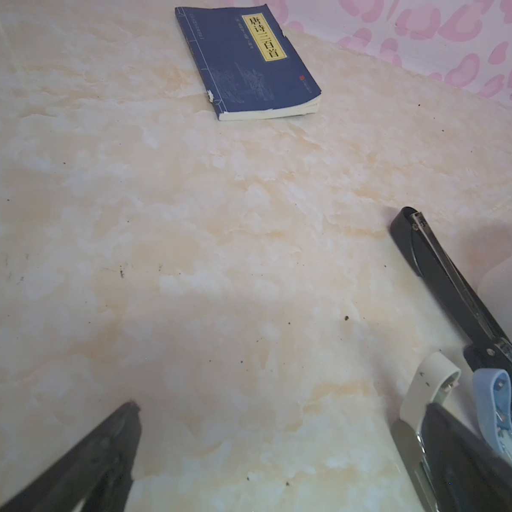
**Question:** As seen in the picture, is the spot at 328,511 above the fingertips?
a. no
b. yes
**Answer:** a.

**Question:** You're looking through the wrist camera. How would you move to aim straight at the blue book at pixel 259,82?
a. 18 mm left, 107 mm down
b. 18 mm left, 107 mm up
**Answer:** b.

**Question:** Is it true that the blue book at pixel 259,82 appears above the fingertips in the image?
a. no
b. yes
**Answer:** b.

